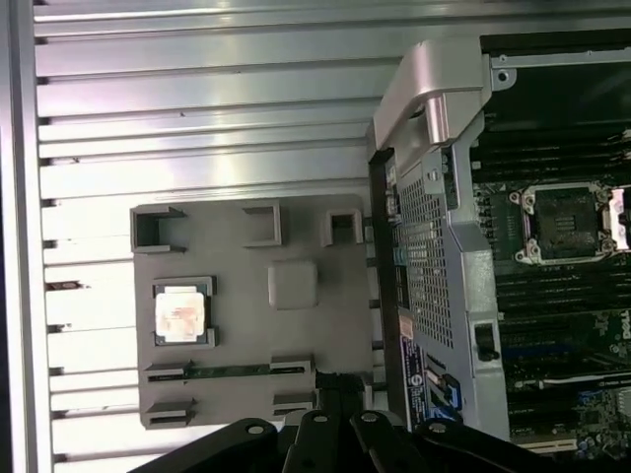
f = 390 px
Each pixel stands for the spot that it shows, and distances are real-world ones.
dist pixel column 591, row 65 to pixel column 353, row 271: 23.2 centimetres
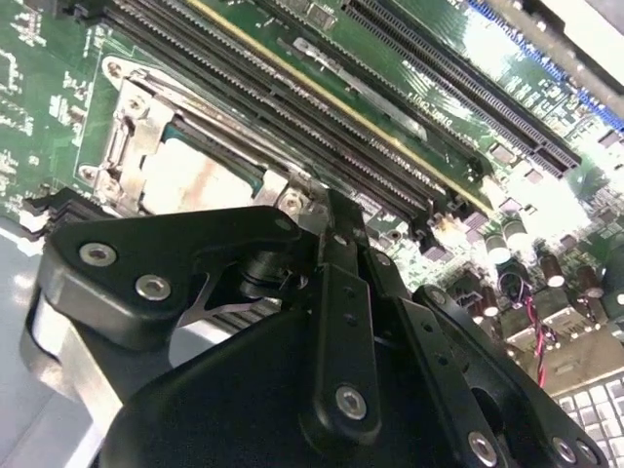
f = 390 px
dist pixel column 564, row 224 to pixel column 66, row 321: 16.4 centimetres
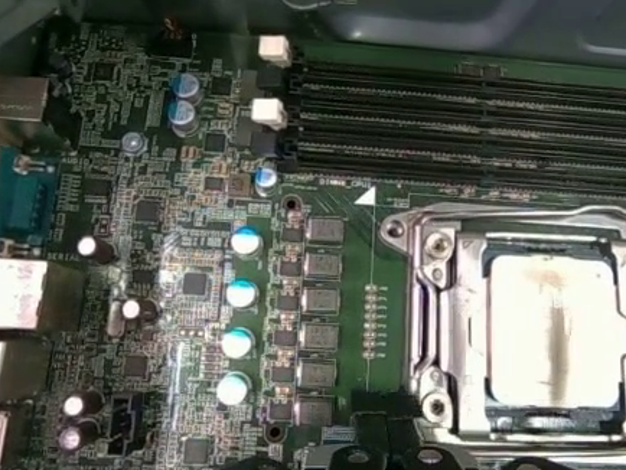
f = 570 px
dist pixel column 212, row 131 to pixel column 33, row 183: 5.4 centimetres
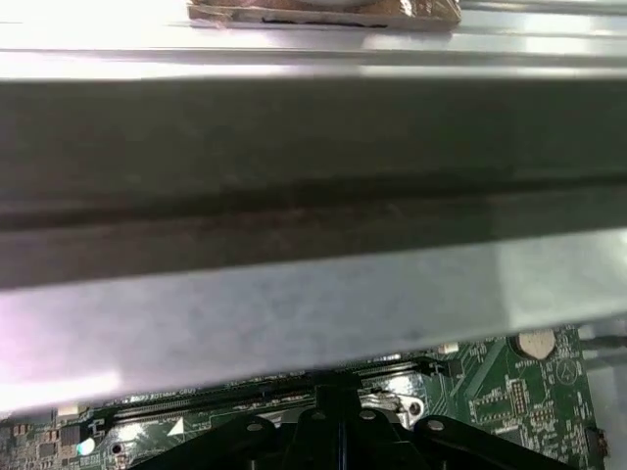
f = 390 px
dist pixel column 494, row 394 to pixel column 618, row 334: 9.9 centimetres
